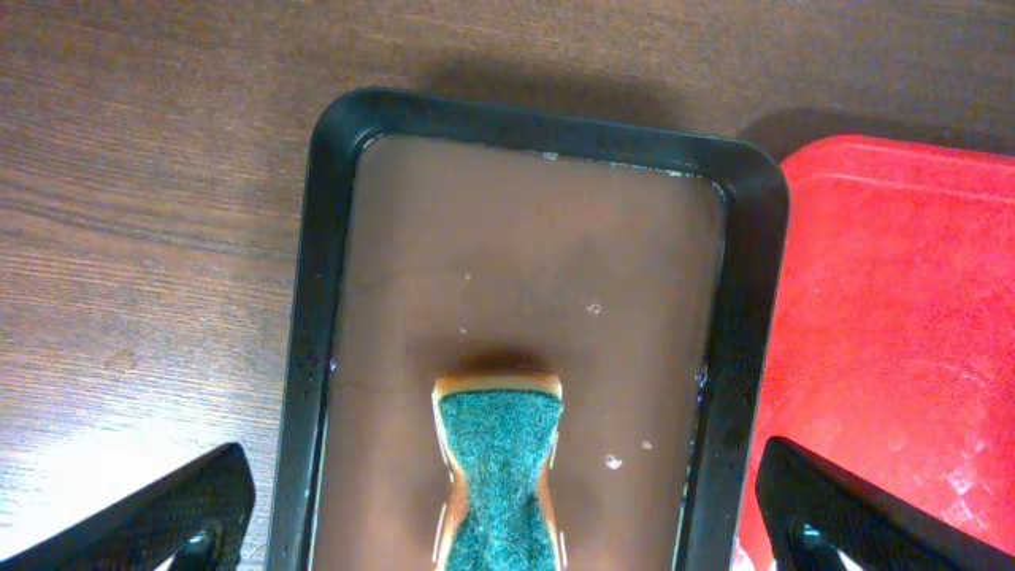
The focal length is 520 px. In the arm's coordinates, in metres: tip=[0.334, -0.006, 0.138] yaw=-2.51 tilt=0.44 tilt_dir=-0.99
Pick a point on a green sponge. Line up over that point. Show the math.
Green sponge: pixel (500, 475)
Where the gripper would land: (499, 354)
Error right in the picture ≈ 0.001 m
Error up in the picture ≈ -0.045 m
Picture right, in the arm's axes = (cos(yaw), sin(yaw)) = (cos(-2.51), sin(-2.51)) = (-0.807, -0.590)
Picture up, in the arm's axes = (-sin(yaw), cos(yaw)) = (0.590, -0.807)
Move = error right × picture right + error up × picture up = 0.001 × (-0.807, -0.590) + (-0.045) × (0.590, -0.807) = (-0.027, 0.036) m
Target = tip + move = (0.334, -0.006) + (-0.027, 0.036) = (0.307, 0.030) m
Length of the move = √((-0.027)² + 0.036²) = 0.045 m
Already lined up (within 0.02 m)? 0.045 ≥ 0.02, so no
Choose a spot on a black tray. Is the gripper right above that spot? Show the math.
Black tray: pixel (317, 318)
Where the gripper would land: (499, 354)
Error right in the picture ≈ -0.076 m
Error up in the picture ≈ 0.018 m
Picture right, in the arm's axes = (cos(yaw), sin(yaw)) = (cos(-2.51), sin(-2.51)) = (-0.807, -0.590)
Picture up, in the arm's axes = (-sin(yaw), cos(yaw)) = (0.590, -0.807)
Move = error right × picture right + error up × picture up = -0.076 × (-0.807, -0.590) + 0.018 × (0.590, -0.807) = (0.072, 0.030) m
Target = tip + move = (0.334, -0.006) + (0.072, 0.030) = (0.406, 0.024) m
Length of the move = √(0.072² + 0.030²) = 0.078 m
Lined up (within 0.02 m)? 0.078 ≥ 0.02, so no
